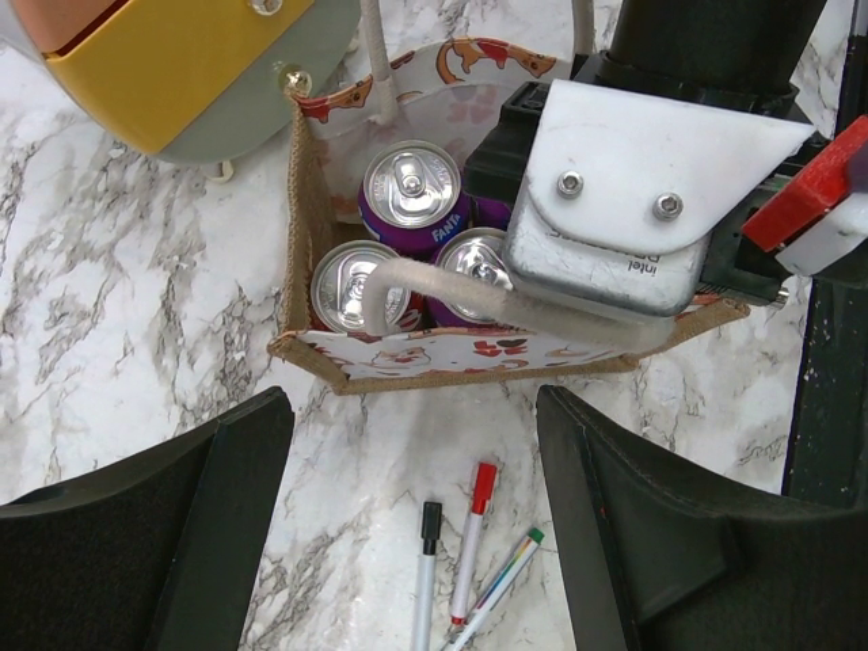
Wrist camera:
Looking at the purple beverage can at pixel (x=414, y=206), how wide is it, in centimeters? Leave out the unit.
6.0

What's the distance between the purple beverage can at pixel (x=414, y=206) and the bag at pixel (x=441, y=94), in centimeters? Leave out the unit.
7.6

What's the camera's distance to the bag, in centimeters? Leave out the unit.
31.4

